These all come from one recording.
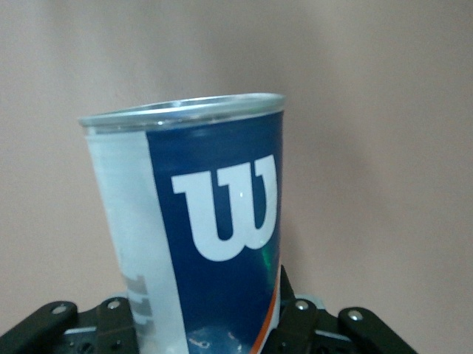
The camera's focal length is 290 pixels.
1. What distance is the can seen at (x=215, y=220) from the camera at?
81 millimetres
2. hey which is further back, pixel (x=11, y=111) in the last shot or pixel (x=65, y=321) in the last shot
pixel (x=11, y=111) in the last shot
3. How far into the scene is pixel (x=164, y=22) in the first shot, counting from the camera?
330 millimetres
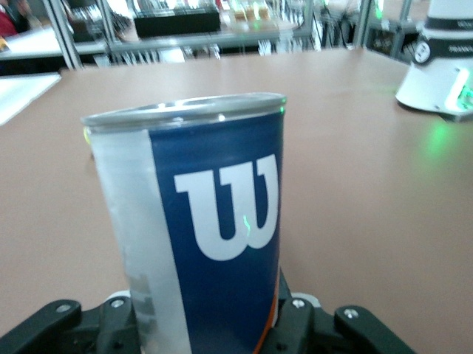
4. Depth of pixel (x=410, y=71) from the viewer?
632 millimetres
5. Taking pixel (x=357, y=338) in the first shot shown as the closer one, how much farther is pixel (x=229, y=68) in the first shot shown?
227 millimetres
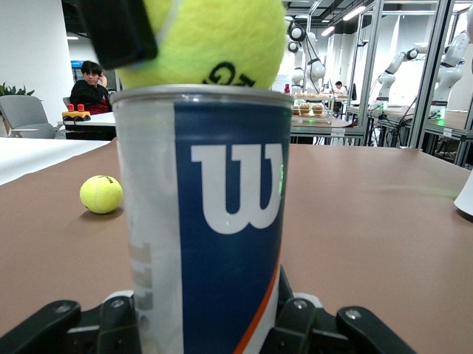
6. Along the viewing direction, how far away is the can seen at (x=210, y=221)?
77 millimetres
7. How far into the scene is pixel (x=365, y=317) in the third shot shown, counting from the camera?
107 millimetres
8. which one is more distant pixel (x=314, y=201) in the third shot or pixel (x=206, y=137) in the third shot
pixel (x=314, y=201) in the third shot
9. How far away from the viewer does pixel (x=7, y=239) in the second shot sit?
371 millimetres
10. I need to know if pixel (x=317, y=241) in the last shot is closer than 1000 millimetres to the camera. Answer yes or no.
yes
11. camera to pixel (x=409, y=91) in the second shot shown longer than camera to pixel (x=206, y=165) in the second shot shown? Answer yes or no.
yes
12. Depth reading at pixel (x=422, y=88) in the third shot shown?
1023 millimetres
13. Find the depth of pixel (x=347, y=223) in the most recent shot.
480 millimetres
